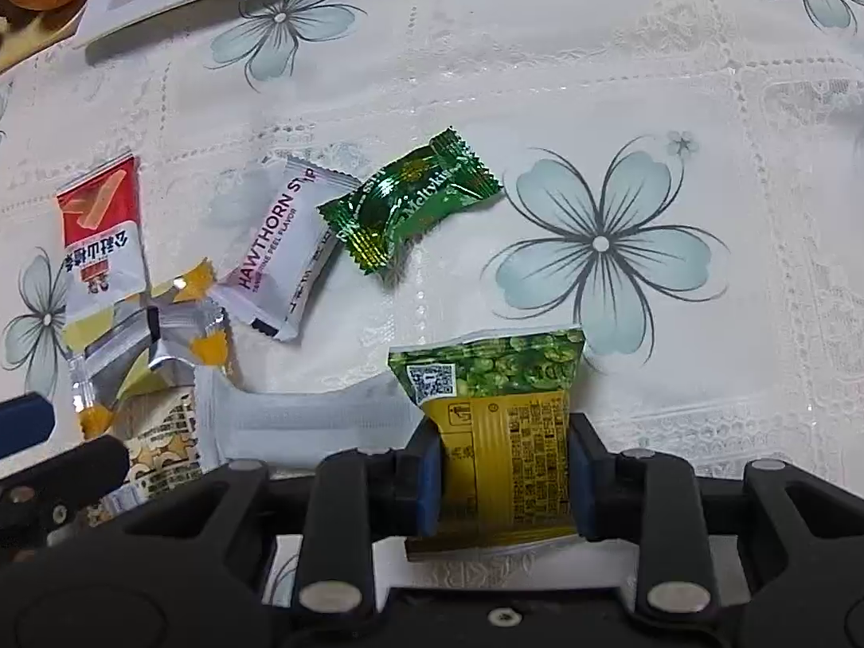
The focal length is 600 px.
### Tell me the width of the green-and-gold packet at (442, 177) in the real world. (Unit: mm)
~26 millimetres

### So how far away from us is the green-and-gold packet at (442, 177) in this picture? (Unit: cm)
~20.1 centimetres

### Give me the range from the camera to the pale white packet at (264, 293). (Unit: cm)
~19.5 centimetres

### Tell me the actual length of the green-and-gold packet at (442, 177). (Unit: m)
~0.056 metres

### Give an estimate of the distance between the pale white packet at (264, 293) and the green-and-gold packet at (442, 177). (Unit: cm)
~7.4 centimetres

